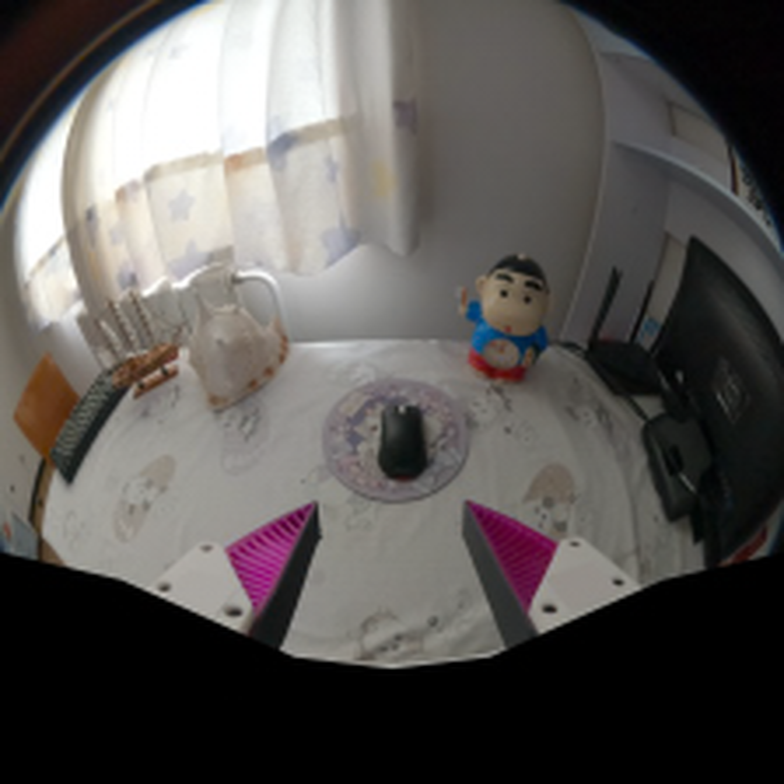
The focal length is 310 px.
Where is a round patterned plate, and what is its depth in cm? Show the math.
Location: (351, 428)
Edge pixels: (323, 439), (467, 439)
Apparent size = 467 - 323 = 144 px
Actual size: about 22.0 cm
Distance from the camera = focal length * actual size / apparent size = 310 * 22.0 / 144 = 47.4 cm
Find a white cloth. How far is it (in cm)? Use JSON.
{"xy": [554, 449], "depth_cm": 44.3}
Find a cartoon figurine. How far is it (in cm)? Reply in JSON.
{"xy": [509, 337], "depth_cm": 47.0}
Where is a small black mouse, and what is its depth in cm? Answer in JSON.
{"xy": [400, 453], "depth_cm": 41.7}
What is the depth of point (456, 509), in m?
0.38
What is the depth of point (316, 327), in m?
0.89
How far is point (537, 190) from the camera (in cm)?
54.5
